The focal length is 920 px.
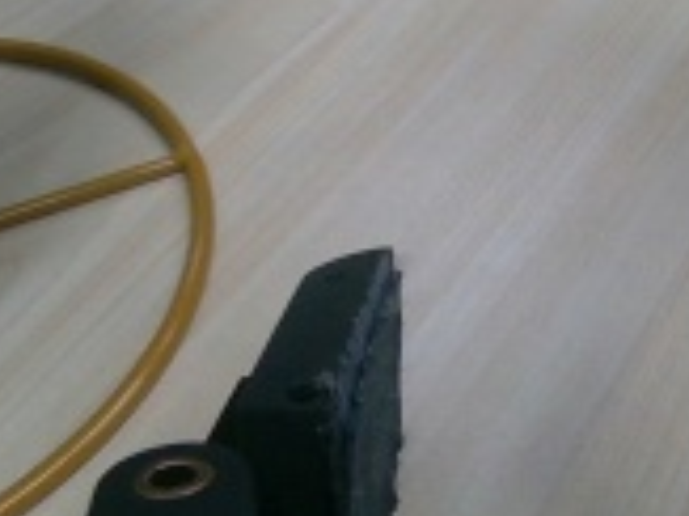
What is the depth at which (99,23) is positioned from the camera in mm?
278

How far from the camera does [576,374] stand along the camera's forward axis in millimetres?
184

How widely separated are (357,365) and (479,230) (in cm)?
13.0

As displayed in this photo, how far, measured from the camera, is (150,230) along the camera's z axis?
0.732ft

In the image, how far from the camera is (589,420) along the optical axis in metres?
0.18

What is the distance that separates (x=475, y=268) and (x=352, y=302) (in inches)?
4.48

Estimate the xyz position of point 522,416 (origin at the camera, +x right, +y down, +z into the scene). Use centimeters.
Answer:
(3.6, 3.2, 17.9)

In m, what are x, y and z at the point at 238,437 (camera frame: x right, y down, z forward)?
(-0.008, 0.015, 0.077)

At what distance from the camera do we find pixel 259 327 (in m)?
0.20

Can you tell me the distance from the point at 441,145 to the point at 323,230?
3.9 cm

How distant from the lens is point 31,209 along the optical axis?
22.9 centimetres

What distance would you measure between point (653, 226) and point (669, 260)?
0.01 meters

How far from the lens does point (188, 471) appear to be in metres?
0.07

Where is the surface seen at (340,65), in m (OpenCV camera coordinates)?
(0.000, -0.052, 0.254)

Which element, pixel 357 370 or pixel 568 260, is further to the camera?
pixel 568 260

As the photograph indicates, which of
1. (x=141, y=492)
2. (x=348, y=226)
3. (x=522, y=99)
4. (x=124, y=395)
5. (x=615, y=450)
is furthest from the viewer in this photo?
(x=522, y=99)

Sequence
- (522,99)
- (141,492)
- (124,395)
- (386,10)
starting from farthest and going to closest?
(386,10), (522,99), (124,395), (141,492)

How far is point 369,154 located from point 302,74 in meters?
0.04

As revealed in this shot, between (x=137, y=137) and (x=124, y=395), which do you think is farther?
(x=137, y=137)

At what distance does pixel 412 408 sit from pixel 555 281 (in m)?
0.04

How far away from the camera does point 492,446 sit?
0.18m

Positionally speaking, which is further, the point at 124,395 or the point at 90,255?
the point at 90,255

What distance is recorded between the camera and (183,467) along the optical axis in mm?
75
